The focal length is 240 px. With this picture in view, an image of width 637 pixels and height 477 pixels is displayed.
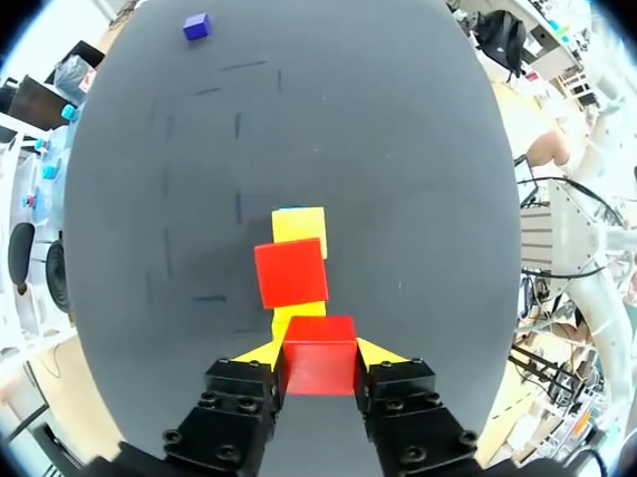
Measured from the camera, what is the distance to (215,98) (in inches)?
8.52

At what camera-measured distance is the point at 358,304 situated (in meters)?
0.23

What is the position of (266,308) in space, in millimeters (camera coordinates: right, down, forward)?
(-25, 32, 105)

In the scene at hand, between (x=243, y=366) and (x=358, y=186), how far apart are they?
0.646 ft

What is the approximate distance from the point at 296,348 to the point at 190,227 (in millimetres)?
180

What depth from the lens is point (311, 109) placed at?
0.23m

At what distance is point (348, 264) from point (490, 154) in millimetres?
258

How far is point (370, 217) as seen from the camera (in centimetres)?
23.1

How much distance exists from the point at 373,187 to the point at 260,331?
0.18m

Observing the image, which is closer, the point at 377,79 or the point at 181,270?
the point at 181,270

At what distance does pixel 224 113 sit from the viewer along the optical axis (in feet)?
0.71

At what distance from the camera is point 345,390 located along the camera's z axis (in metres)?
0.09

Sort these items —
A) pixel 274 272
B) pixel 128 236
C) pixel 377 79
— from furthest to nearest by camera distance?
pixel 377 79 → pixel 128 236 → pixel 274 272

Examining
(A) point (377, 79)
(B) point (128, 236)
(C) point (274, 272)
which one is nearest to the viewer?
(C) point (274, 272)

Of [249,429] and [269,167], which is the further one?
[269,167]

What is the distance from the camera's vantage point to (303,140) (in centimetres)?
22.5

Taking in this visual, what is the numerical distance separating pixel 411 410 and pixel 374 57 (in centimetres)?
34.9

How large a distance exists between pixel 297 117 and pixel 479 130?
250 mm

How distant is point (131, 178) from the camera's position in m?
0.20

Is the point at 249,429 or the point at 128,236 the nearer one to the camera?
the point at 249,429

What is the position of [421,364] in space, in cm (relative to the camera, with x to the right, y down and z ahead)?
(3.7, 4.5, 7.0)

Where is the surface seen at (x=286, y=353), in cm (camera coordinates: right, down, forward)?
(-1.4, 5.0, 9.3)

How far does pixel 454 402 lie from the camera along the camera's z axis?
0.794 feet
